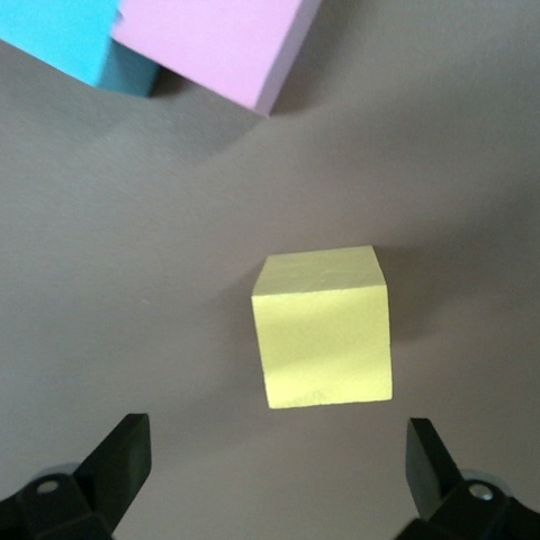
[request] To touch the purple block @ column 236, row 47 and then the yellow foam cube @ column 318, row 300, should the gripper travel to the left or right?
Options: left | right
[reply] right
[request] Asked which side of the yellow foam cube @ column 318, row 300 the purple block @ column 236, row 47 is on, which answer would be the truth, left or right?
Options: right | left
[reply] left
